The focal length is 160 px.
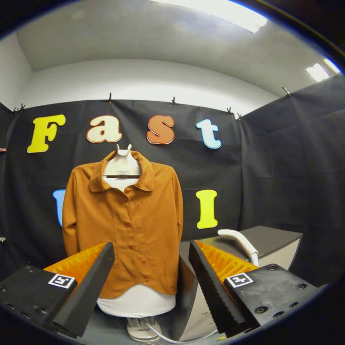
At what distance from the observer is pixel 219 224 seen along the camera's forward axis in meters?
1.114

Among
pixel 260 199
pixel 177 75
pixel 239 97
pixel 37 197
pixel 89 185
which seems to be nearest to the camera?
pixel 89 185

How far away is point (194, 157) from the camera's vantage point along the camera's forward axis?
3.704 ft

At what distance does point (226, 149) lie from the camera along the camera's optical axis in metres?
1.240

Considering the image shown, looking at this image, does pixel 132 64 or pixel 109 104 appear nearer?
pixel 109 104

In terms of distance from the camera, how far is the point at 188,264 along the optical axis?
0.428 m

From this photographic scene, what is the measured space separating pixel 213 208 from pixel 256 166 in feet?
1.852

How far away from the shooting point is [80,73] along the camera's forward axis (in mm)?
1016

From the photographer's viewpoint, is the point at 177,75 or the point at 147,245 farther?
the point at 177,75

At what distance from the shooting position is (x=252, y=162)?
1243 mm

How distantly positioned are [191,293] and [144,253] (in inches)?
9.26

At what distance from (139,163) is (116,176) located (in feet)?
0.332

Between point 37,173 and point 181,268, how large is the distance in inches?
38.16

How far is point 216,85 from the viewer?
149.1 cm

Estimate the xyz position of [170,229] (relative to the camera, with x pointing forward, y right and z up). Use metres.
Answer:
(0.511, -0.003, -0.227)

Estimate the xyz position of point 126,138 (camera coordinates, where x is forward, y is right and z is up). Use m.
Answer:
(0.965, -0.294, 0.255)

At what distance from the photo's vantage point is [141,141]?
3.312 feet
